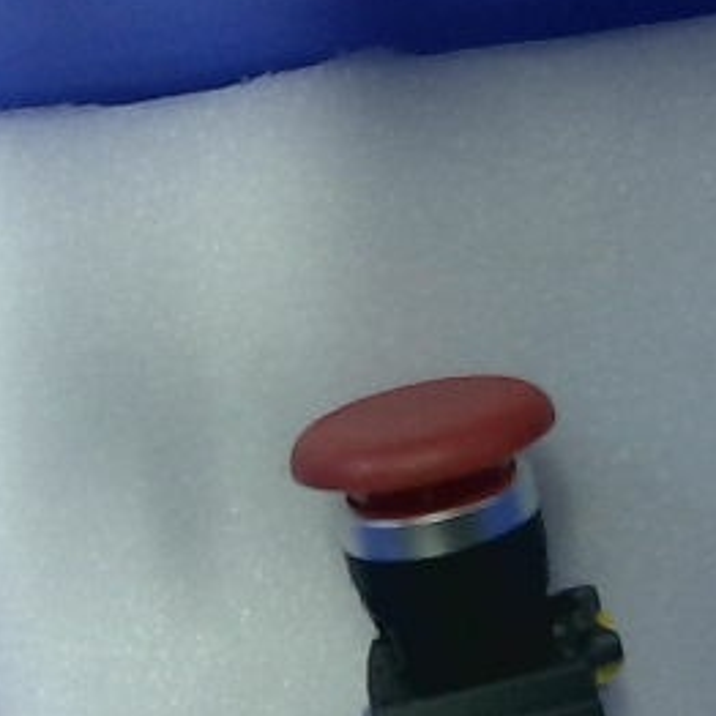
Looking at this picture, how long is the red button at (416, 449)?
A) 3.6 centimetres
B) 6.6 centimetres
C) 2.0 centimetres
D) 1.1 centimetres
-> A
